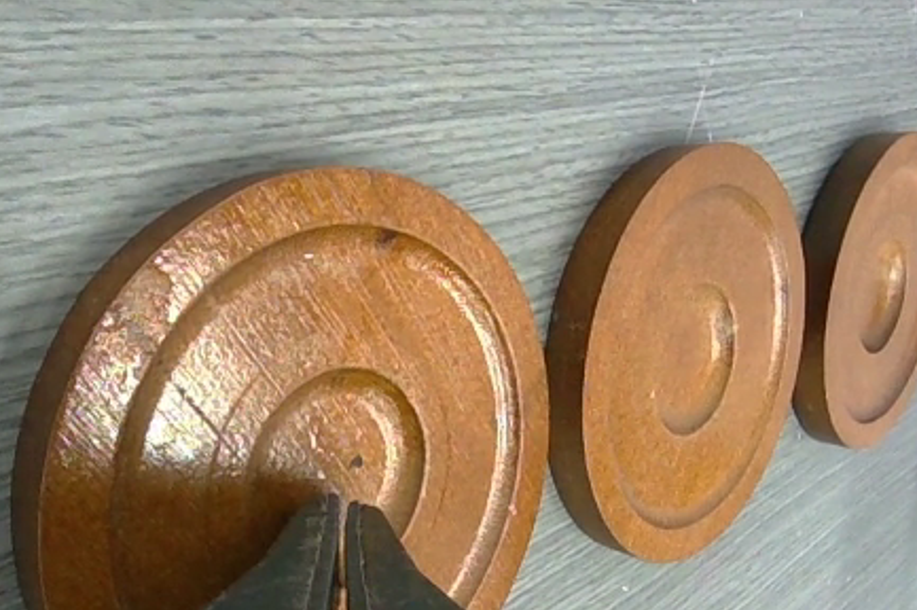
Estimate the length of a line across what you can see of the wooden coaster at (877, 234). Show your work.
True span: about 10.7 cm
Edges: (864, 446), (883, 136)
Span in the image = sqrt((883 - 864)^2 + (446 - 136)^2) = 311 px
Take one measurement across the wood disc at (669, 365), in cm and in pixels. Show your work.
True span: about 10.1 cm
Edges: (643, 556), (701, 147)
Span in the image = sqrt((701 - 643)^2 + (556 - 147)^2) = 413 px
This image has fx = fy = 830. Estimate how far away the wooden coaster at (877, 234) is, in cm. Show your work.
Distance = focal length * true span / span in the image = 830 * 10.7 / 311 = 28.6 cm
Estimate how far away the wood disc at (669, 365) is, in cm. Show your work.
Distance = focal length * true span / span in the image = 830 * 10.1 / 413 = 20.3 cm
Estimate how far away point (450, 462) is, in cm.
16.3
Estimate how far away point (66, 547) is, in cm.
11.6
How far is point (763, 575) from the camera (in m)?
0.290
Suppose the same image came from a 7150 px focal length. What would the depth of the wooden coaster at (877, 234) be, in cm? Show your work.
Distance = focal length * true span / span in the image = 7150 * 10.7 / 311 = 246.0 cm
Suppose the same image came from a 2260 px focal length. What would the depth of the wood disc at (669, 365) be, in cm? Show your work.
Distance = focal length * true span / span in the image = 2260 * 10.1 / 413 = 55.3 cm
